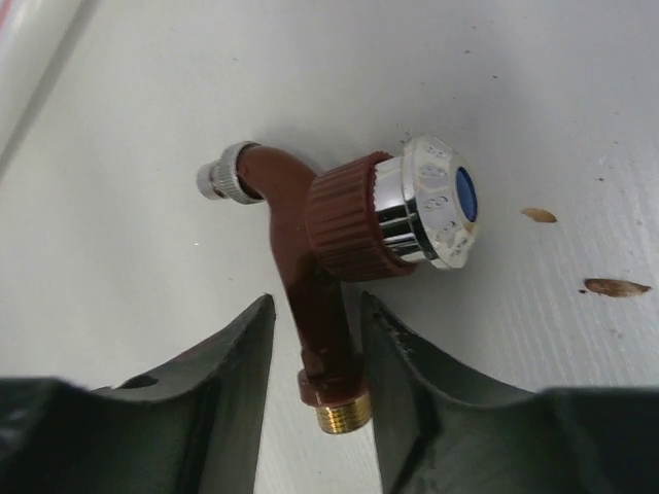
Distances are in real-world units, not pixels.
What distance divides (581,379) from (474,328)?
34mm

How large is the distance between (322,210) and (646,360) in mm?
101

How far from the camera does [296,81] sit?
151mm

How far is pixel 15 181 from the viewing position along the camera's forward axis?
0.25m

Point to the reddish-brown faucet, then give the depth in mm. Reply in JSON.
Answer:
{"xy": [309, 247], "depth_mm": 126}

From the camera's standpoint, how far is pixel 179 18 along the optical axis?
0.564ft

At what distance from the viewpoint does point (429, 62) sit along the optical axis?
128 millimetres

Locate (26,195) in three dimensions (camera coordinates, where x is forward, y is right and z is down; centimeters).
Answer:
(25.1, -19.1, -3.5)

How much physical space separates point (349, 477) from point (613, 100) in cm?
16.2

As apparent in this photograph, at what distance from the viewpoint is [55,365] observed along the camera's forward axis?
0.27 metres

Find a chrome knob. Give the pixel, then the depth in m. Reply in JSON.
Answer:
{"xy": [439, 200], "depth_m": 0.101}

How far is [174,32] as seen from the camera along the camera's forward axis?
0.17 metres

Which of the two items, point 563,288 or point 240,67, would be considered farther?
point 240,67

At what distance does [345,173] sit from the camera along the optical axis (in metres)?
0.12

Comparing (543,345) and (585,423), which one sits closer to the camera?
(585,423)

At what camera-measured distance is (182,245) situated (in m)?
0.19

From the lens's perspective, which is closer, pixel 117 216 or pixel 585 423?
pixel 585 423

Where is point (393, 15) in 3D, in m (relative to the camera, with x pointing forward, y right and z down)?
(0.131, 0.021, -0.077)

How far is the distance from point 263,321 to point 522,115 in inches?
3.84
